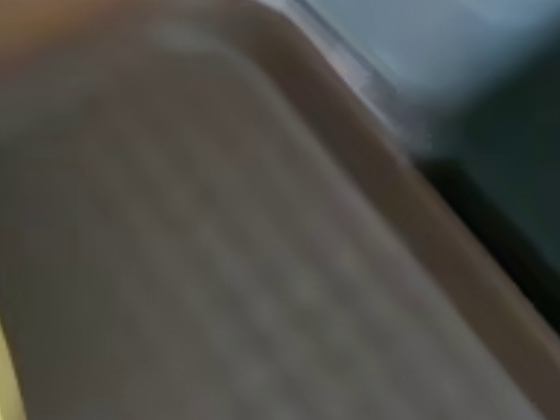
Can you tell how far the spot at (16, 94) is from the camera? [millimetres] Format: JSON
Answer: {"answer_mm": 343}
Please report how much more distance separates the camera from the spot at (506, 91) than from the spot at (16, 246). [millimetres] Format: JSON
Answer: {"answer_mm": 66}
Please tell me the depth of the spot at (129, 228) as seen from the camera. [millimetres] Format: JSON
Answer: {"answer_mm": 333}
